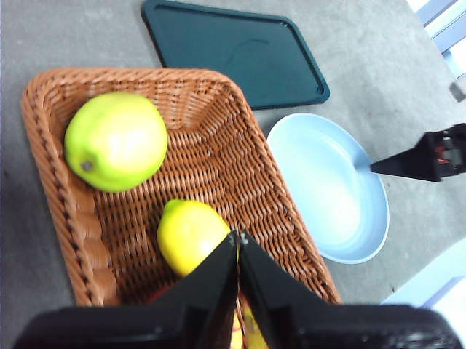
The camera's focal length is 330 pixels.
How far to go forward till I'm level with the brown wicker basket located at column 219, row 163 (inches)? 8.6 inches in the pointing direction.
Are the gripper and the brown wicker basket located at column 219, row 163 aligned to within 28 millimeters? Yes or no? No
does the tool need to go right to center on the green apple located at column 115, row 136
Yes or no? No
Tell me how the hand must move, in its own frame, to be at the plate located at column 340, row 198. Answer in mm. Using the gripper's own axes, the move from the fingertips to the plate located at column 340, row 198 is 138 millimeters to the right, 115 millimeters down and 295 millimeters forward.
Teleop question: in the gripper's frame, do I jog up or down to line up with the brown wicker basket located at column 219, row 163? In the gripper frame, the vertical direction toward the brown wicker basket located at column 219, row 163 is down.
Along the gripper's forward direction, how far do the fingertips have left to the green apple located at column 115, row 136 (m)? It's 0.111 meters.
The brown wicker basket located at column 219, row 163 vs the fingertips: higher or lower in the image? In the image, the brown wicker basket located at column 219, row 163 appears higher than the fingertips.
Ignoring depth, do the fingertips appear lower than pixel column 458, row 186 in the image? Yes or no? Yes.
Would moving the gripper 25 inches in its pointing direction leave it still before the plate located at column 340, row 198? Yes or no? No
